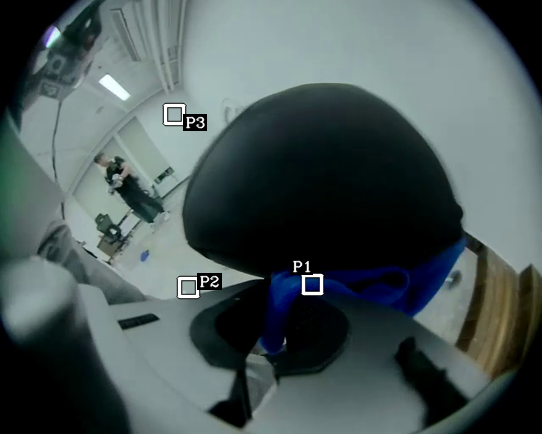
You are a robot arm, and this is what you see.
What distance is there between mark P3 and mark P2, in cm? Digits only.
428.4
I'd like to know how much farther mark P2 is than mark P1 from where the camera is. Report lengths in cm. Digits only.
70.8
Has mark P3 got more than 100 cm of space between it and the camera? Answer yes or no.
Yes.
